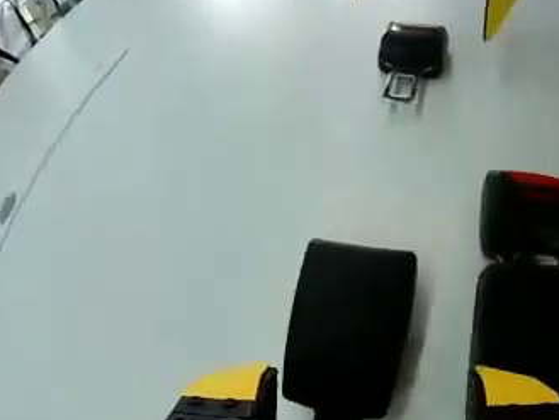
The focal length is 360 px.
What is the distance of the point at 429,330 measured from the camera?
150 millimetres

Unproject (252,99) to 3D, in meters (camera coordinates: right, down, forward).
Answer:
(-0.023, -0.084, 0.268)

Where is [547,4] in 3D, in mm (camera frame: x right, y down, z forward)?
(272, -225, 255)

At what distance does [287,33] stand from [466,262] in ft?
0.85

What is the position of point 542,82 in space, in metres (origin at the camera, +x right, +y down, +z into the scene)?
(0.193, -0.098, 0.203)

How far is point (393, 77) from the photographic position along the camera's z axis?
23.4cm

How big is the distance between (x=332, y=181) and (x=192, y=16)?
0.33m

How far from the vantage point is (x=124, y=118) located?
1.017 feet

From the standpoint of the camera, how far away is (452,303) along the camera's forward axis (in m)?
0.15

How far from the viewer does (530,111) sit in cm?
19.4

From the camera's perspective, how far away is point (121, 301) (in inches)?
8.15

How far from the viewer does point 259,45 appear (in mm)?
311

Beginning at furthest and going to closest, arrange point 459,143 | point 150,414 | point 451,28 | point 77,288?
point 451,28 > point 77,288 > point 459,143 > point 150,414

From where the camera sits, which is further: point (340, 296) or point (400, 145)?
point (400, 145)

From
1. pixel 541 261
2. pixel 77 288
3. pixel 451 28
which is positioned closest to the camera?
pixel 541 261

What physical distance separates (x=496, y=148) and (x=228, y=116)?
0.19 metres

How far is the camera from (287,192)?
0.698 feet

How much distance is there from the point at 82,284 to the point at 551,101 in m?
0.36

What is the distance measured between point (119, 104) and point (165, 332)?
240 mm

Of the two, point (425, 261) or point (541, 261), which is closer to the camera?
point (541, 261)

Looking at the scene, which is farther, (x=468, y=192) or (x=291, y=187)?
(x=291, y=187)

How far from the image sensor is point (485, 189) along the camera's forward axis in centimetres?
15.5
